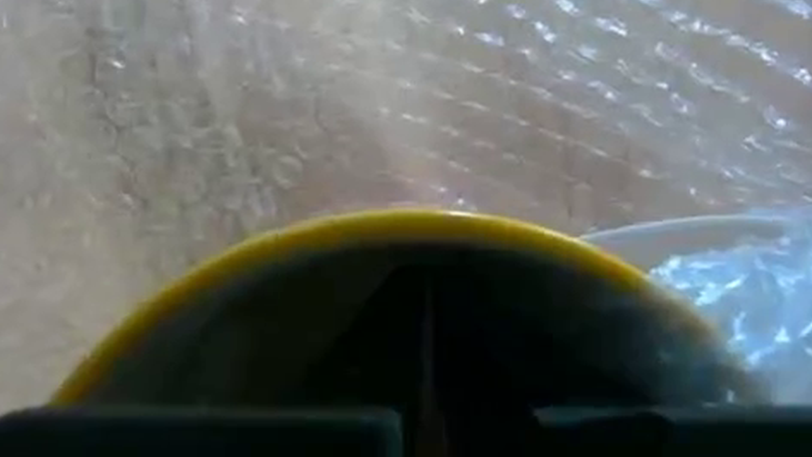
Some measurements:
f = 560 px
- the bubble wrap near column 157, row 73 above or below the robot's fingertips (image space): above
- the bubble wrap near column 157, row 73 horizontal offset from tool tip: 6.3 centimetres to the left
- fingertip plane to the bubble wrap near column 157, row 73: 3.2 centimetres
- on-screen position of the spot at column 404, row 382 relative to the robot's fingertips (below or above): below
